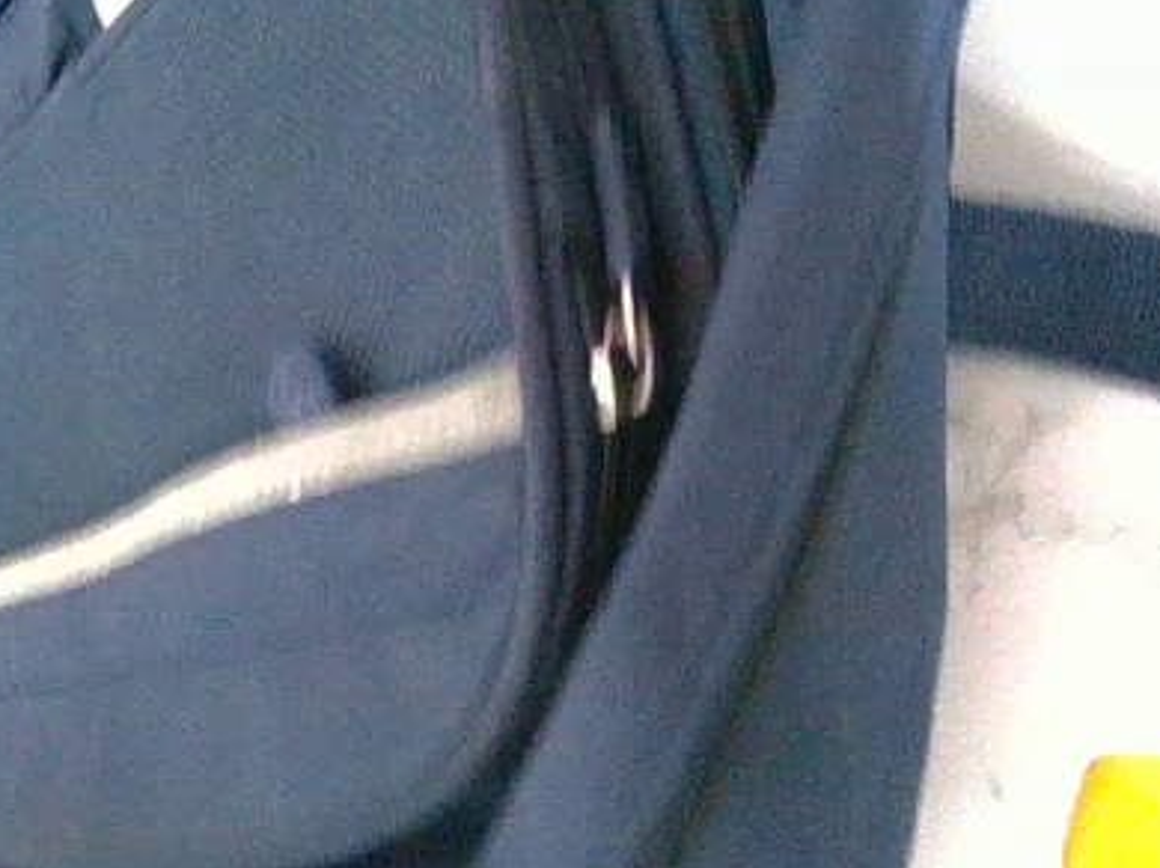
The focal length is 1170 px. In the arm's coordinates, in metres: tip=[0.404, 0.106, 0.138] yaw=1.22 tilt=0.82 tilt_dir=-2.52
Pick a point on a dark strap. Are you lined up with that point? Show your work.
Dark strap: pixel (789, 530)
Spot straight below the gripper: (1025, 584)
Gap right in the image ≈ -0.003 m
Gap up in the image ≈ 0.017 m
Image right, in the arm's axes = (cos(yaw), sin(yaw)) = (cos(1.22), sin(1.22)) = (0.344, 0.939)
Image up, in the arm's axes = (-sin(yaw), cos(yaw)) = (-0.939, 0.344)
Move = gap right × image right + gap up × image up = -0.003 × (0.344, 0.939) + 0.017 × (-0.939, 0.344) = (-0.017, 0.003) m
Target = tip + move = (0.404, 0.106) + (-0.017, 0.003) = (0.387, 0.109) m
Distance to move = √((-0.017)² + 0.003²) = 0.017 m
Lined up (within 0.02 m)? 0.017 < 0.02, so yes
